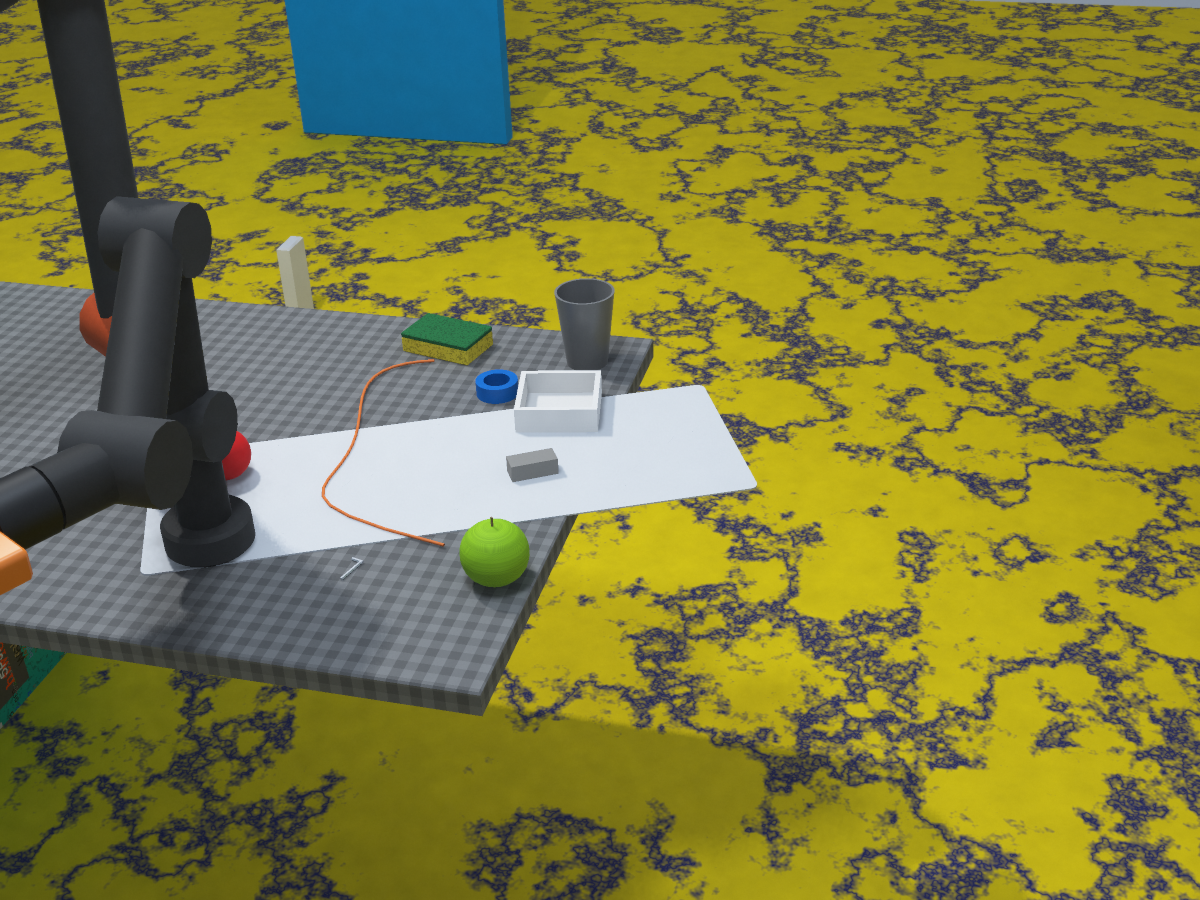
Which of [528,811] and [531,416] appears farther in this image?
[528,811]

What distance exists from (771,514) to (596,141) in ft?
6.63

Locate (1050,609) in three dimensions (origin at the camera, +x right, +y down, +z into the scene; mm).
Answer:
(740, 262, 2410)

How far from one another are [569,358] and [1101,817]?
97.7 centimetres

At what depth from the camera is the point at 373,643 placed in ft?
4.51

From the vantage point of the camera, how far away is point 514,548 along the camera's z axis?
1.41 meters

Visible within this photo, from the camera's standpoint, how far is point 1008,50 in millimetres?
5003

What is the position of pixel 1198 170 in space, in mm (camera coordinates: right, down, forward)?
(1640, -766, 4019)

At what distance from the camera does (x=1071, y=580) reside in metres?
2.48

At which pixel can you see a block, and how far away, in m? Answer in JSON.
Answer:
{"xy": [532, 465], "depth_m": 1.596}

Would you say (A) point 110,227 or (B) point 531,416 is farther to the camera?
(B) point 531,416

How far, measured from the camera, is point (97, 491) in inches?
43.39

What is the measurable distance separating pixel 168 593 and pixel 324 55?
3230 millimetres

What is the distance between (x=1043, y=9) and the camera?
5.41 metres

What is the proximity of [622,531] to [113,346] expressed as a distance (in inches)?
59.74

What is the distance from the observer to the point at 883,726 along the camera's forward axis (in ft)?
7.18

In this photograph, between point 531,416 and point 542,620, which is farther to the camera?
point 542,620

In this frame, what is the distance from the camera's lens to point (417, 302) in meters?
3.48
